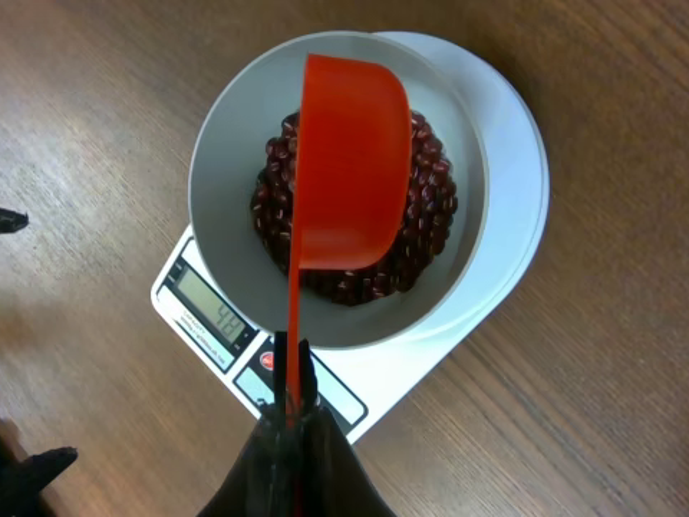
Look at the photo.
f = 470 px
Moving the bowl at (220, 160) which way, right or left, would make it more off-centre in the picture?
Left.

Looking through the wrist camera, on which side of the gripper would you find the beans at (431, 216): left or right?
Right.

